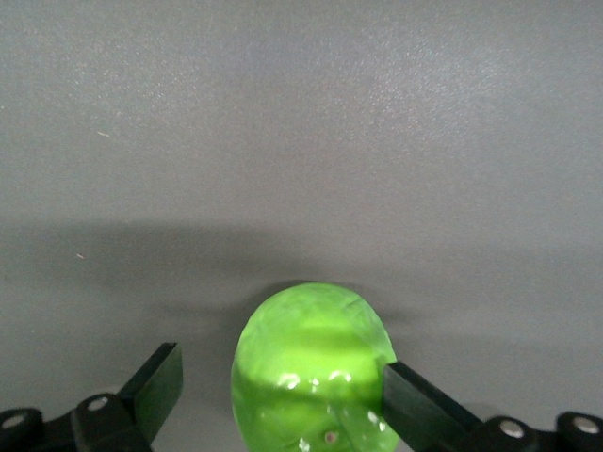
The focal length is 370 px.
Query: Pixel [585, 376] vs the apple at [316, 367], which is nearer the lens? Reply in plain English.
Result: In the comparison between pixel [585, 376] and the apple at [316, 367], the closer to the camera is the apple at [316, 367].
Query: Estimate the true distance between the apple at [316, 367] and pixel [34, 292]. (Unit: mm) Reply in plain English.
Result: Straight-line distance, the apple at [316, 367] to pixel [34, 292]: 150 mm.
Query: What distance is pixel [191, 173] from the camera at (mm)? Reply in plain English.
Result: Pixel [191, 173] is at a depth of 176 mm.
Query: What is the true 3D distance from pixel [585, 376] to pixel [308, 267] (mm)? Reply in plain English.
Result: The real-world distance between pixel [585, 376] and pixel [308, 267] is approximately 165 mm.
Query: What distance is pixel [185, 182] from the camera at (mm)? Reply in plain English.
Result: From the lens, pixel [185, 182] is about 176 mm away.
